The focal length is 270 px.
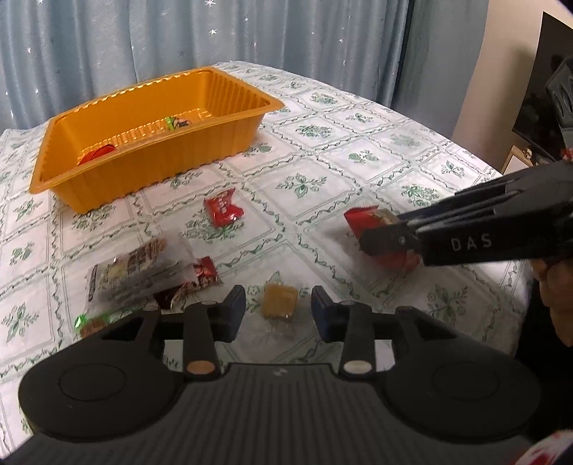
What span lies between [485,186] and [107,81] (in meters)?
0.809

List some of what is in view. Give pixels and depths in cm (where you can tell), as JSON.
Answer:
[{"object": "brown candy", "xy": [278, 303], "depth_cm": 16.8}, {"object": "green-and-brown snack", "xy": [177, 122]}, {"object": "flowered tablecloth", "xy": [376, 151], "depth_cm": 32.4}, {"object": "orange tray", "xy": [149, 167], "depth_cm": 23.8}, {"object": "red candy", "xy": [222, 211], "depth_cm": 21.7}, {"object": "green-ended candy", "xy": [91, 322], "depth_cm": 13.6}]

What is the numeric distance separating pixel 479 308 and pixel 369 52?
1308mm

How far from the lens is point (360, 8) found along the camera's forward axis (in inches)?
35.40

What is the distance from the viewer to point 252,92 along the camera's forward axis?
295 mm

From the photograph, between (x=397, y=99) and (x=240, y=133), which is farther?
(x=397, y=99)

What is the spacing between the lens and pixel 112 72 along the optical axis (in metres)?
0.526

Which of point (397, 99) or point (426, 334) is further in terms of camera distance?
point (397, 99)

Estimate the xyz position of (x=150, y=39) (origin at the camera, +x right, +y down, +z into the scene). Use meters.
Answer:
(-0.366, -0.531, 0.555)

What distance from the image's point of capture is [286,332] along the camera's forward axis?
159 mm

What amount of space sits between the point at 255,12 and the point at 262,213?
2.883ft

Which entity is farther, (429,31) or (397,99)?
(397,99)

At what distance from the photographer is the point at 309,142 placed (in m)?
0.334

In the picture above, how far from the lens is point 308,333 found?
0.520 feet

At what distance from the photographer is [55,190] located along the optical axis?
7.00 inches

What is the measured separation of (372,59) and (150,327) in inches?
55.99

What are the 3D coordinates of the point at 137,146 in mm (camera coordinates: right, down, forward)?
(-121, -68, 199)

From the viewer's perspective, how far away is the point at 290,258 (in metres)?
0.201
